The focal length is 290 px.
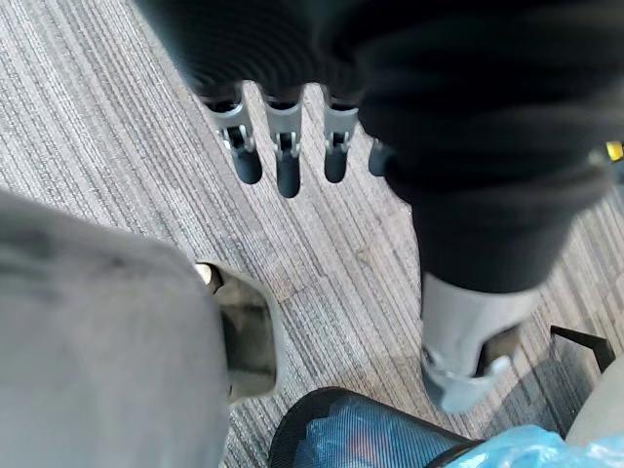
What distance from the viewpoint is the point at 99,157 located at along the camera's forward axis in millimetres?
329

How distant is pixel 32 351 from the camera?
7.0cm

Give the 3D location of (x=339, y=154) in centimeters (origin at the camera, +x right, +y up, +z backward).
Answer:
(0.9, 4.3, -14.4)

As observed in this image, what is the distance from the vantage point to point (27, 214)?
0.306 ft

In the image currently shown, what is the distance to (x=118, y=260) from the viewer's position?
0.328 ft

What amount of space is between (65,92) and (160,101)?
0.309 feet

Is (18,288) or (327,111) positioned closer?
(18,288)

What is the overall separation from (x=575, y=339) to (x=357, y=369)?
51.7 cm

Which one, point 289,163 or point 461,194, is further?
point 289,163

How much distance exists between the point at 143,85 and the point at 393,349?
0.500m

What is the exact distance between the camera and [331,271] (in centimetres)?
43.7

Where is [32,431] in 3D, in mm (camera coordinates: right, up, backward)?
(-66, -43, -65)

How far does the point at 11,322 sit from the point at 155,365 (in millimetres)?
39

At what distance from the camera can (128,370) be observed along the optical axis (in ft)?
0.286

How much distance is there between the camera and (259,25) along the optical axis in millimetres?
53

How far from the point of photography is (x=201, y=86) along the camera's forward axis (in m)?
0.079

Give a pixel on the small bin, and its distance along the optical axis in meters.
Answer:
(332, 429), 0.326 meters

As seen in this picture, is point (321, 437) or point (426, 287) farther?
point (321, 437)
